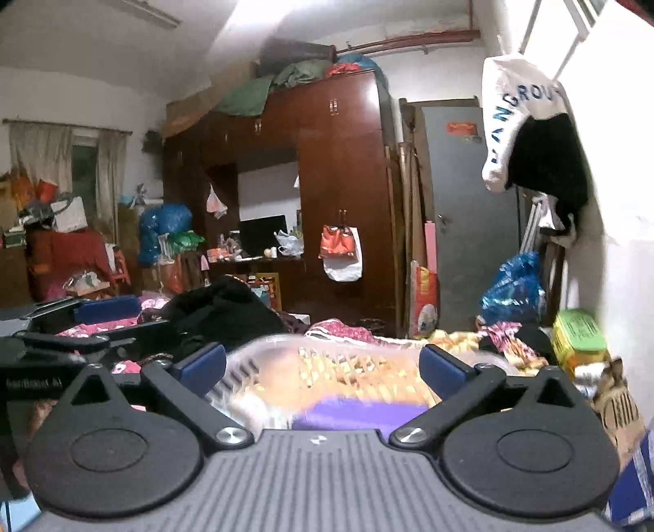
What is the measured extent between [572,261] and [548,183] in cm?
41.9

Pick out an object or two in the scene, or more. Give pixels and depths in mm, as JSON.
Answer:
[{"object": "blue plastic bag", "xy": [511, 289], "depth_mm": 1254}, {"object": "green box", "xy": [578, 332], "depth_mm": 754}, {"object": "bed", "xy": [450, 340], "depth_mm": 1065}, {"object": "grey door", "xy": [462, 205], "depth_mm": 2277}, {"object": "blurred white slatted basket", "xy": [327, 368], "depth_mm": 325}, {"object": "brown wardrobe", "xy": [339, 184], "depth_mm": 2363}]

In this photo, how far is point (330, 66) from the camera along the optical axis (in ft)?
7.480

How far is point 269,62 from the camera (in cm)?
246.1

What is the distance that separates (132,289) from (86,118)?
7.000ft

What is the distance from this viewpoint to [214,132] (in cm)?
276.0

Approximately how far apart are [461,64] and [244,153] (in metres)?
2.262

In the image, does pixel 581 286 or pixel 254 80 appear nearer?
pixel 581 286

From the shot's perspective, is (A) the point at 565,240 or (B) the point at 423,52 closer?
(A) the point at 565,240

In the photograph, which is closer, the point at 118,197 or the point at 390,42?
the point at 390,42

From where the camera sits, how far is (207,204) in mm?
2947

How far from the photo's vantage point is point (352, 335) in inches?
49.21

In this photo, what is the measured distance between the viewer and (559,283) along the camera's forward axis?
1.142 metres

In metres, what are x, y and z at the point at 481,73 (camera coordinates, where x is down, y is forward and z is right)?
(-1.863, 2.110, 1.436)

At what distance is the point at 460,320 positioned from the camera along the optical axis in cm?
239.7

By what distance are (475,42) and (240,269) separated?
326.7cm

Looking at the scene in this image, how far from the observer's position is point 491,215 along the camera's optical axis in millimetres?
2203

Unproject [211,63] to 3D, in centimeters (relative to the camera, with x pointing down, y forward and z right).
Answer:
(-245.2, 274.5, -132.9)
